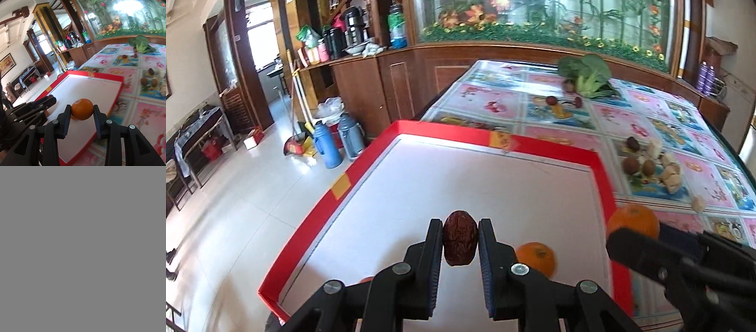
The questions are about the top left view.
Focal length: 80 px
Measured across, the orange at (82, 109) comes to 3.2 cm.
